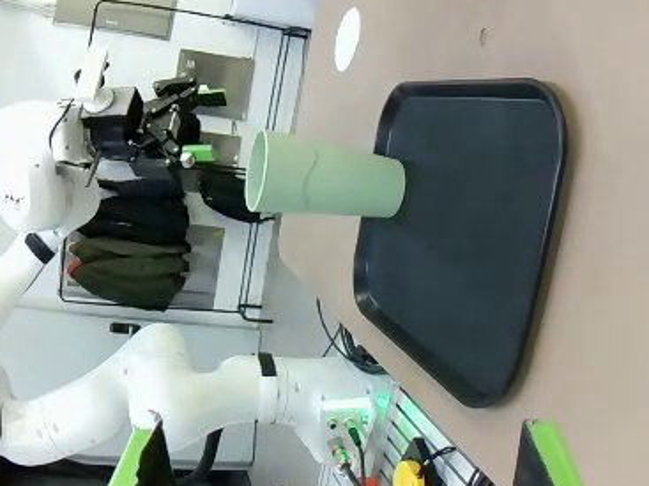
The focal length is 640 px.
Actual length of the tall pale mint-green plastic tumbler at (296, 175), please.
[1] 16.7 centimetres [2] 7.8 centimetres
[1] 16.7 centimetres
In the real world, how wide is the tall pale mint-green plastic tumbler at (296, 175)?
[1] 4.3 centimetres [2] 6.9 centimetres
[2] 6.9 centimetres
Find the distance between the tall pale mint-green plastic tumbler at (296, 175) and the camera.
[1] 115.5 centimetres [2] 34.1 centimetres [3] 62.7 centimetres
[3] 62.7 centimetres
